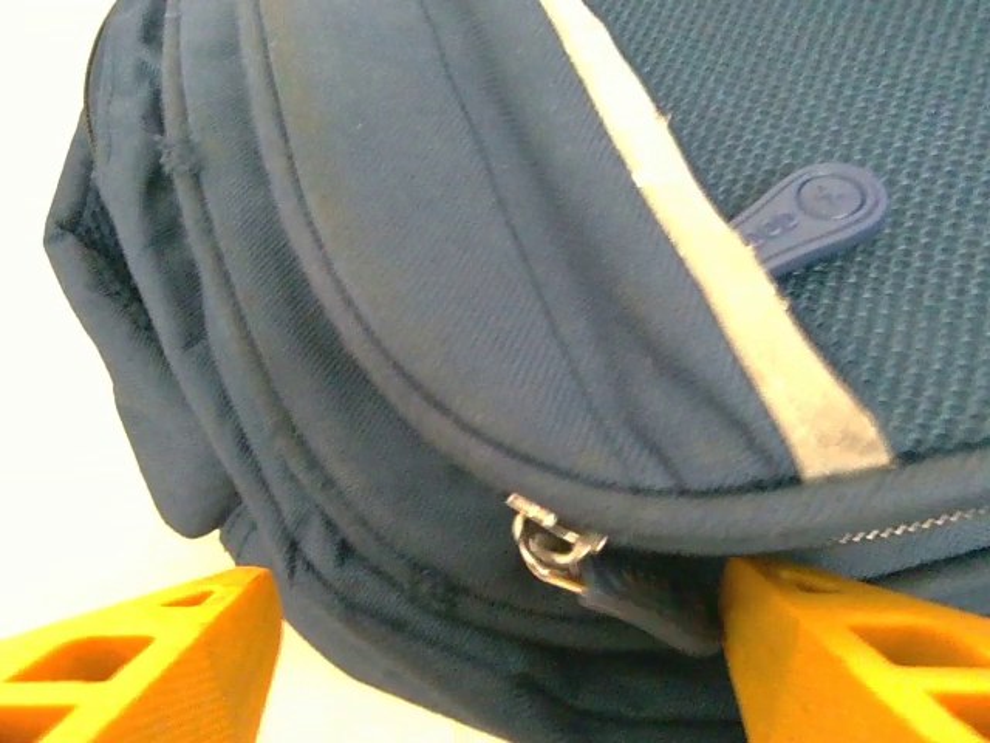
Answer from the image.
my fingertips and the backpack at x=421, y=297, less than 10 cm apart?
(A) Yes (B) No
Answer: A
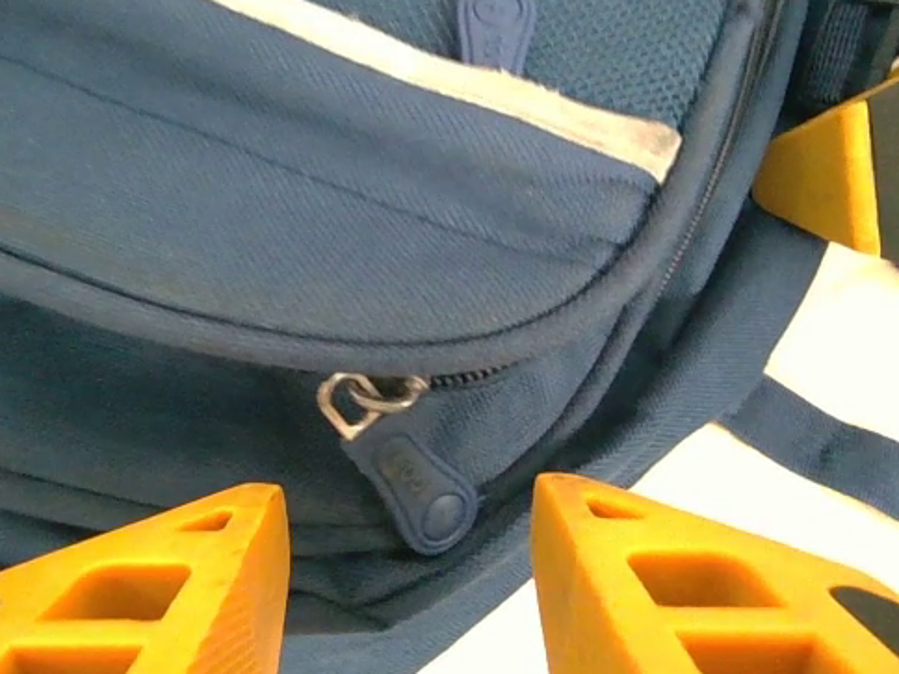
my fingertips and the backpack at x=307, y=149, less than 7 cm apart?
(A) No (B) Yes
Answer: B
